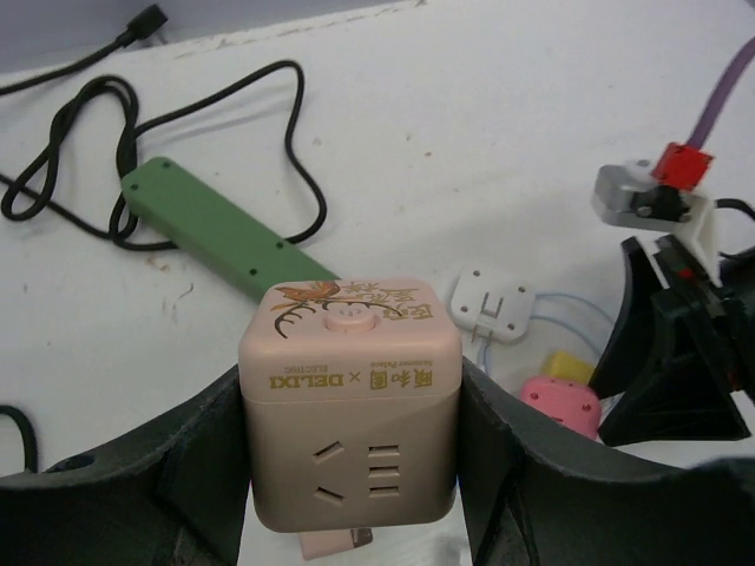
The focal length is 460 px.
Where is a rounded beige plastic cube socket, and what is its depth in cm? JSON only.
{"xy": [349, 364], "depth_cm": 10.9}
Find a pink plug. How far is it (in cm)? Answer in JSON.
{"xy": [570, 403], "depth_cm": 33.1}
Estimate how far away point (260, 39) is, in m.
0.479
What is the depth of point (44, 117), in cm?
40.9
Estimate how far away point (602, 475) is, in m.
0.058
